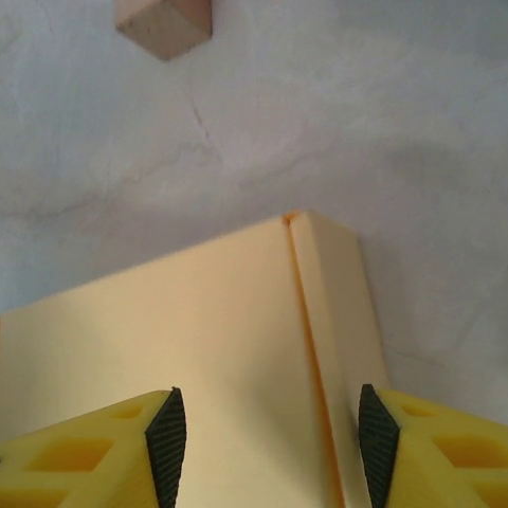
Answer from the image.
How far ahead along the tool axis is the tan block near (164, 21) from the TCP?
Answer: 12.8 cm or so.
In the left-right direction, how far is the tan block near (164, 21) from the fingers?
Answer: Something like 4.4 cm left.
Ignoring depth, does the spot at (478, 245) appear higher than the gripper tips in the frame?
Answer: Yes.
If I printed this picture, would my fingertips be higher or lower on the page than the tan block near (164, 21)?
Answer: In the picture, the fingertips appear lower than the tan block near (164, 21).
